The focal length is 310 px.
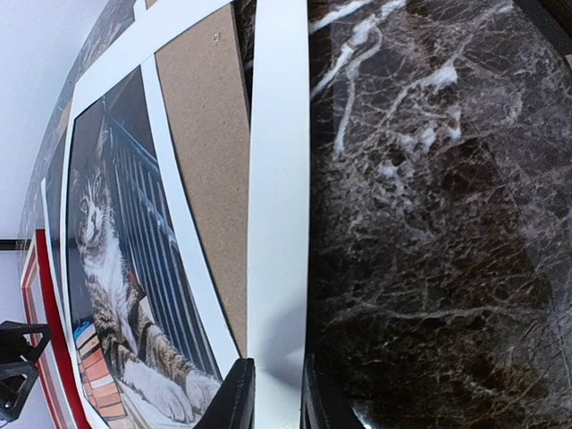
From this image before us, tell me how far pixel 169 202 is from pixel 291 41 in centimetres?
9.1

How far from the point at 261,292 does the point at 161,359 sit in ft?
0.293

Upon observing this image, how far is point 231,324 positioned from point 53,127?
1.499ft

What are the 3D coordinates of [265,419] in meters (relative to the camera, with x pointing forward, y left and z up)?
(0.101, 0.005, -0.079)

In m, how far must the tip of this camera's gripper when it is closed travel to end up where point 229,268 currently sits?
0.043

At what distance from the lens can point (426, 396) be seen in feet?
0.238

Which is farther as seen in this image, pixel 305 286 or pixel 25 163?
pixel 25 163

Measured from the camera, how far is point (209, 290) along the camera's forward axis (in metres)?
0.122

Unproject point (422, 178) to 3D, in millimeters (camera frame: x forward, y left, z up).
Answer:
(78, -40, 10)

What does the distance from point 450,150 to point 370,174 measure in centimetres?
2.5

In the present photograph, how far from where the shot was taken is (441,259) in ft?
0.243

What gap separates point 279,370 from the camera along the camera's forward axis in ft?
0.325

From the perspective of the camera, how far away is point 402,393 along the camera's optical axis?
77 millimetres

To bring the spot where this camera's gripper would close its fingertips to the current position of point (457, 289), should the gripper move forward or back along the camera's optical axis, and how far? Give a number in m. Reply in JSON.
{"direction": "back", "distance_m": 0.023}

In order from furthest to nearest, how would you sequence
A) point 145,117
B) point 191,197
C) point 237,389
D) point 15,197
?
1. point 15,197
2. point 145,117
3. point 191,197
4. point 237,389

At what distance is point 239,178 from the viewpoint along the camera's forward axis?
0.113m

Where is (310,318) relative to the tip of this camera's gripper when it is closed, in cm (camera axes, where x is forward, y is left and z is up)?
(0.5, -1.0, 1.7)

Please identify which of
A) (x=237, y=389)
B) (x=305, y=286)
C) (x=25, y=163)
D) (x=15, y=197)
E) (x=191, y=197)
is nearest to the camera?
(x=237, y=389)

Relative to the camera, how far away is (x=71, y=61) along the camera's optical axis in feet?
1.135

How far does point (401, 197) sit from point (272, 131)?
50mm

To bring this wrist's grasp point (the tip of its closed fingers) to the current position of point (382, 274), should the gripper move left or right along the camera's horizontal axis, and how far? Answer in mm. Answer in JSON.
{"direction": "right", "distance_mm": 30}

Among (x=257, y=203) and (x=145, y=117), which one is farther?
(x=145, y=117)

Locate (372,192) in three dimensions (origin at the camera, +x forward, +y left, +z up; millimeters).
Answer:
(87, -28, 7)

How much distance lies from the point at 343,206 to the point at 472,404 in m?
0.073

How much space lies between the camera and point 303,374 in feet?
0.294

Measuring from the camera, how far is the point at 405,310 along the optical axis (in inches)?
3.12

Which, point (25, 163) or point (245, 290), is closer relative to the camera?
point (245, 290)
